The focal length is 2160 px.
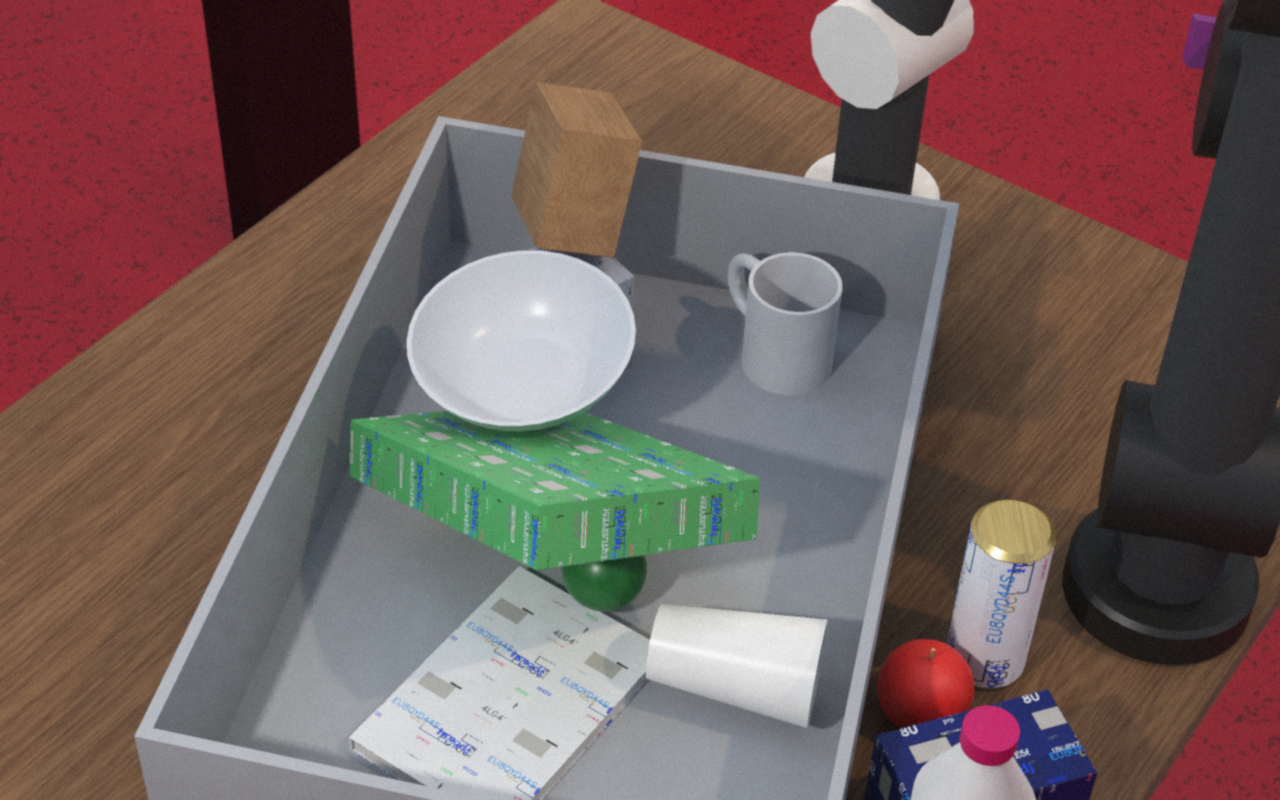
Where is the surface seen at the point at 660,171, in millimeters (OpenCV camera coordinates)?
(15, -172, 1630)

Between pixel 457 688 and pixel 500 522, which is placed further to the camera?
pixel 457 688

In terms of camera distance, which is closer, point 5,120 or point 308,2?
point 308,2

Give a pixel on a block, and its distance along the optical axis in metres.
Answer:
(575,170), 1.520 metres

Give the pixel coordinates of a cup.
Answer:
(740, 658)

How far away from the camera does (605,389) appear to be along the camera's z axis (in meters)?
1.43

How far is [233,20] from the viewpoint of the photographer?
8.453 feet

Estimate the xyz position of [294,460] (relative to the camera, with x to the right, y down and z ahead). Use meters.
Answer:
(-0.226, 0.040, 1.417)

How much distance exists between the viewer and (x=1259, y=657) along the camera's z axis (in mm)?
2414

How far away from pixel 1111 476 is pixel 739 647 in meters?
0.26

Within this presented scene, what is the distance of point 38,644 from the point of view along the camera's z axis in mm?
1430

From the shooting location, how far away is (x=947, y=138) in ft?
10.06

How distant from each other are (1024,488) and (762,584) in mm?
217

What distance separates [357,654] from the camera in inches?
56.25

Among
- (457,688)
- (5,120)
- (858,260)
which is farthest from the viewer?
(5,120)

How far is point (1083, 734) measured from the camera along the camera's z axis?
1.40 meters

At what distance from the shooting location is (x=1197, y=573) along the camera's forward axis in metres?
1.42

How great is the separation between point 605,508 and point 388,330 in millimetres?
357

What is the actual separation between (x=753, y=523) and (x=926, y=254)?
0.35m
